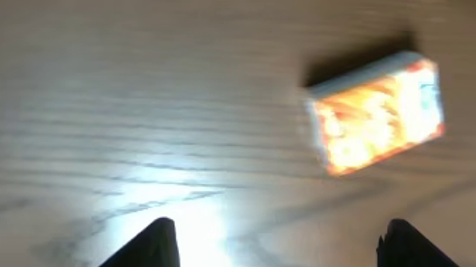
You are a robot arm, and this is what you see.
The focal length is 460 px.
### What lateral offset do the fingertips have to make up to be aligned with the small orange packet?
2.3 inches to the right

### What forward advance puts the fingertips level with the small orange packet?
6.1 inches

